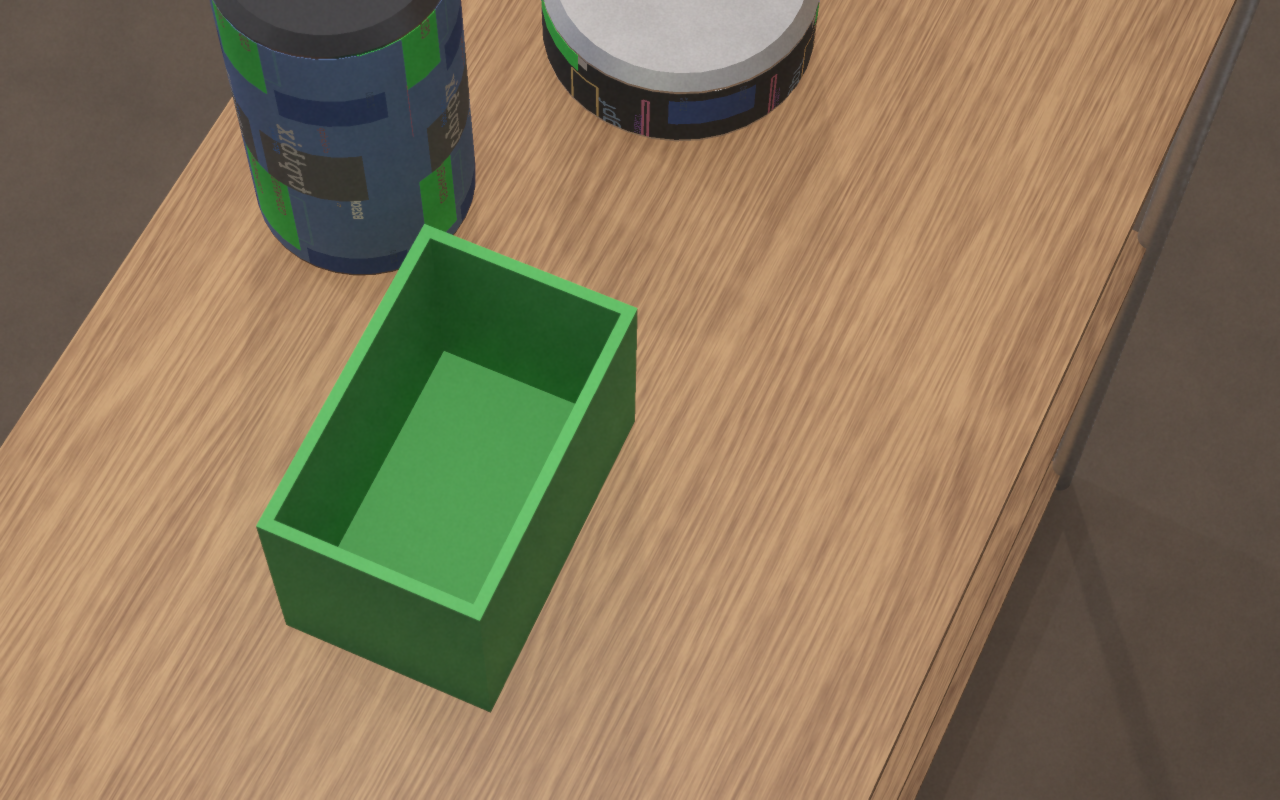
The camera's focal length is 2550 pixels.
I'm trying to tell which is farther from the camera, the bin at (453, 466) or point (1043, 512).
point (1043, 512)

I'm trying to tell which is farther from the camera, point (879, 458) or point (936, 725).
point (936, 725)

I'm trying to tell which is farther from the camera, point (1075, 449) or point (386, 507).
point (1075, 449)

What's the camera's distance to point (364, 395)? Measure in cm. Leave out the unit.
68.2

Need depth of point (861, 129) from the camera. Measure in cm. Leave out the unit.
78.2

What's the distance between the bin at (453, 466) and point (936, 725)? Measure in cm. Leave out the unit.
48.1

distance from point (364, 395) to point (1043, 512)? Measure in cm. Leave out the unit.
58.2

